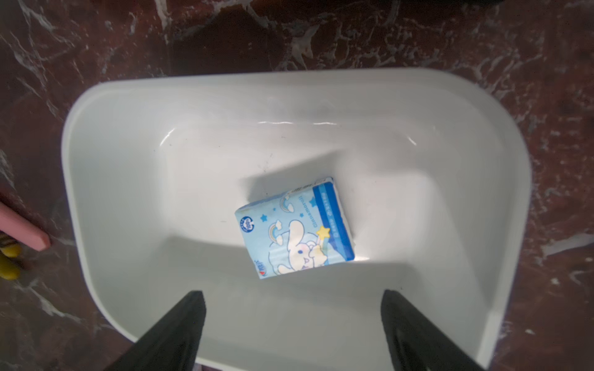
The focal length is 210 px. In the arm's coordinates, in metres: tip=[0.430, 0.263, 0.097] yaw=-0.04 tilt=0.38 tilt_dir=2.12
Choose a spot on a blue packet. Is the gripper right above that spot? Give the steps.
Blue packet: at (295, 228)
Spot straight below the gripper: (308, 252)
Offset right in the image: about -0.009 m
Offset up in the image: about 0.016 m
Image right, in the arm's axes = (cos(yaw), sin(yaw)) = (cos(-0.04), sin(-0.04)) = (0.999, -0.040)
Image up, in the arm's axes = (-sin(yaw), cos(yaw)) = (0.040, 0.999)
Move = offset right * image right + offset up * image up = -0.009 * (0.999, -0.040) + 0.016 * (0.040, 0.999) = (-0.008, 0.016) m
Target = tip + move = (0.430, 0.263) + (-0.008, 0.016) = (0.422, 0.279) m
Distance to move = sqrt((-0.008)^2 + 0.016^2) = 0.018 m
Lined up (within 0.02 m)? 0.018 < 0.02, so yes
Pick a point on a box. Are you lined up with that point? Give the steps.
Box: at (128, 154)
Spot straight below the gripper: (308, 252)
Offset right in the image: about -0.151 m
Offset up in the image: about 0.058 m
Image right, in the arm's axes = (cos(yaw), sin(yaw)) = (cos(-0.04), sin(-0.04)) = (0.999, -0.040)
Image up, in the arm's axes = (-sin(yaw), cos(yaw)) = (0.040, 0.999)
Move = offset right * image right + offset up * image up = -0.151 * (0.999, -0.040) + 0.058 * (0.040, 0.999) = (-0.149, 0.064) m
Target = tip + move = (0.430, 0.263) + (-0.149, 0.064) = (0.281, 0.327) m
Distance to move = sqrt((-0.149)^2 + 0.064^2) = 0.162 m
Lined up (within 0.02 m)? 0.162 >= 0.02, so no
